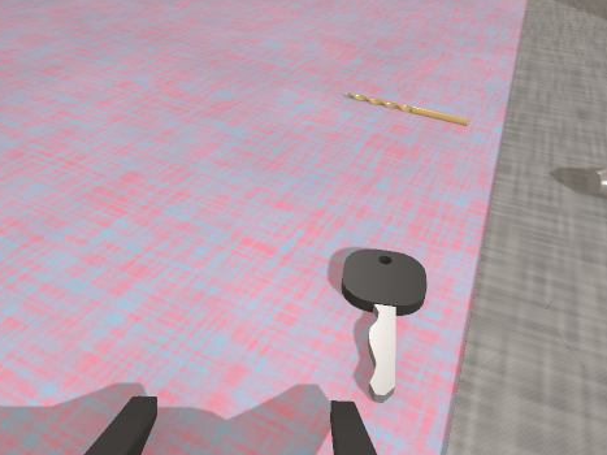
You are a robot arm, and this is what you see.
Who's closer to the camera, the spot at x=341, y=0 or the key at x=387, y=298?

The key at x=387, y=298.

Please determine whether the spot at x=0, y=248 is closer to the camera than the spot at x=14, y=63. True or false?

True.

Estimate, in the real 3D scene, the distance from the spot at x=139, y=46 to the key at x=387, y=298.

24.0 centimeters.

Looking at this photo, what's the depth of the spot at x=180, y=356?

13.5 centimeters.

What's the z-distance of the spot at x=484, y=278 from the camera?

16.5 centimeters.

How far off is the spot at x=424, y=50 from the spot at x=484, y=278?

21.6 centimeters.

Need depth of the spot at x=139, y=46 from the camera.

31.9 centimeters.

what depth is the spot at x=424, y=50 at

34.1 centimeters.

